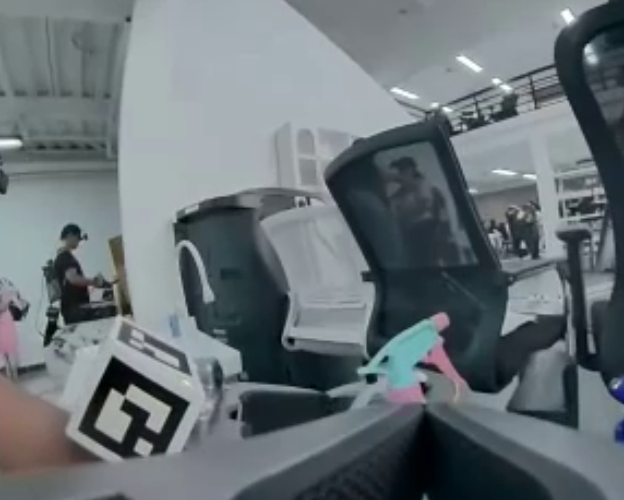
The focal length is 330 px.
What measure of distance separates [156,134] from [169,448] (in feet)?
6.128

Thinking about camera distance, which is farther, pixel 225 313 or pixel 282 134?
pixel 282 134

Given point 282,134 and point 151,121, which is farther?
point 282,134

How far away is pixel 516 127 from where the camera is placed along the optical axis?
4.569m

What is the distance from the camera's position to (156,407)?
0.180 meters

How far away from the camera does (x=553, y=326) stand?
0.750m

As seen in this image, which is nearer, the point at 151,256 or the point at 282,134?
the point at 151,256

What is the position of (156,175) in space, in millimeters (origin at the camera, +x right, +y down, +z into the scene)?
(-817, -369, 1727)

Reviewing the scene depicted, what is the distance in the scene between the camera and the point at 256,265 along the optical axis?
147.0cm

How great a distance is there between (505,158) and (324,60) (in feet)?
11.894

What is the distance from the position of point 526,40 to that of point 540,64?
0.529m

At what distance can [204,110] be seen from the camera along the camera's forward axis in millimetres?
2496

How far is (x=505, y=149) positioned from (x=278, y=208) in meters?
4.985

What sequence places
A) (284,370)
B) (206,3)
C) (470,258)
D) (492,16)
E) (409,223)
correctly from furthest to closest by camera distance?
(492,16), (206,3), (284,370), (409,223), (470,258)

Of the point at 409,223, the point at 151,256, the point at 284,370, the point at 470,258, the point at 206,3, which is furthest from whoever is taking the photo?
the point at 206,3

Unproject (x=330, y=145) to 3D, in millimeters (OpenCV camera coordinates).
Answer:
(149, -1006, 3137)

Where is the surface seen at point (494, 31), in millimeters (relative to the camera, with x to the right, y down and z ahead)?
(2856, -3818, 4373)

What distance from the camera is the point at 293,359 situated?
144.6 centimetres

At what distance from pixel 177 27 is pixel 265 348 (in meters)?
1.834

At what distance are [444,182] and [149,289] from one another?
5.006 feet

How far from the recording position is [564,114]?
3924 millimetres

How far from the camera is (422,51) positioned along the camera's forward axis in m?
5.226

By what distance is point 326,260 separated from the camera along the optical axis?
123.4 cm
